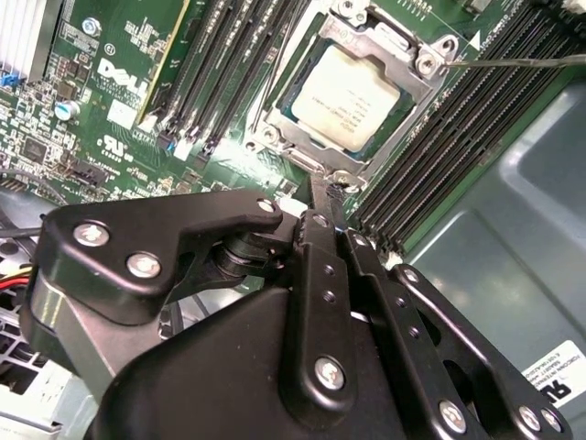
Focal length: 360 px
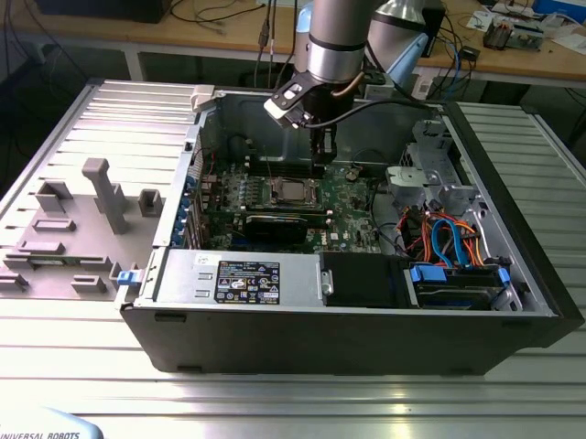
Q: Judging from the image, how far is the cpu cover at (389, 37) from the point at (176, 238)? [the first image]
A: 14.1 cm
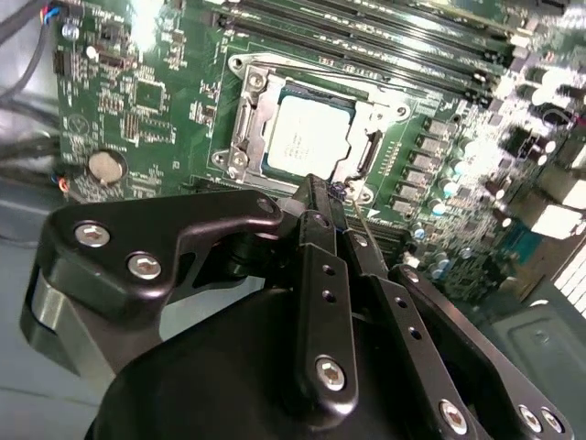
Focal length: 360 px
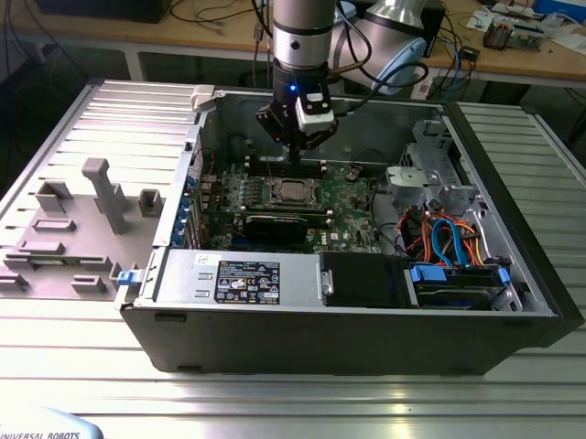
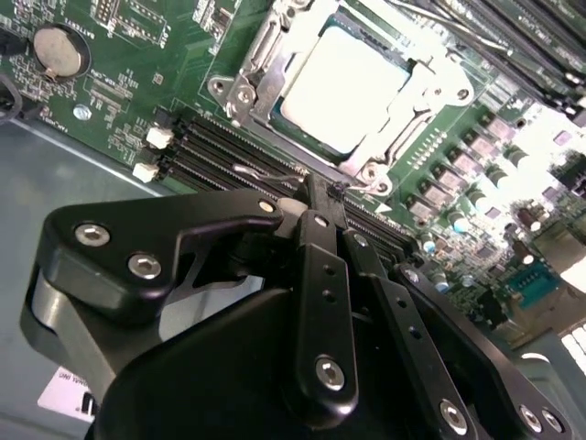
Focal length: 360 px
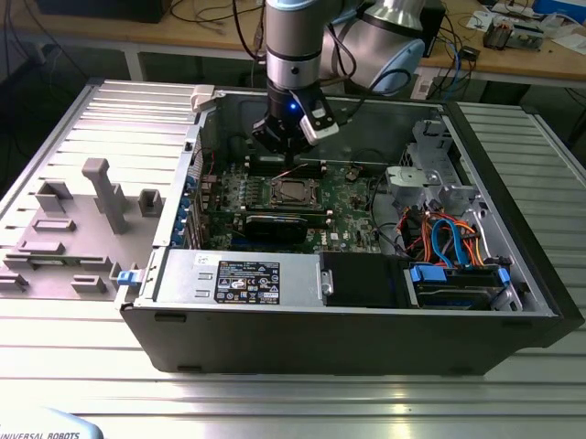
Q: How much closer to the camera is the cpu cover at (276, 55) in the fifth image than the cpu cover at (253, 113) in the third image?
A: 5.1 cm
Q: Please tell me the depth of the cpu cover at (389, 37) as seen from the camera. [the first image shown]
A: 16.5 cm
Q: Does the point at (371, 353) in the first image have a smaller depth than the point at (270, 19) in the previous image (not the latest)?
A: yes
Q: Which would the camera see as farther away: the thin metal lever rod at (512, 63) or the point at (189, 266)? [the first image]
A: the thin metal lever rod at (512, 63)
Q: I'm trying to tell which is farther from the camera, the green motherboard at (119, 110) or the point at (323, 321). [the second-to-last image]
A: the green motherboard at (119, 110)
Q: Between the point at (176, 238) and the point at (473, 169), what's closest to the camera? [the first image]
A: the point at (176, 238)
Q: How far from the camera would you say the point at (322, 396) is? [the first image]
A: 5.8 cm
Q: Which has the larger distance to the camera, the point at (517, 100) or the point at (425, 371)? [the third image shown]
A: the point at (517, 100)
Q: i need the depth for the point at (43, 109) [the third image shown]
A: 22.4 cm
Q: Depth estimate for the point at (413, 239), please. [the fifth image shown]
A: 20.2 cm
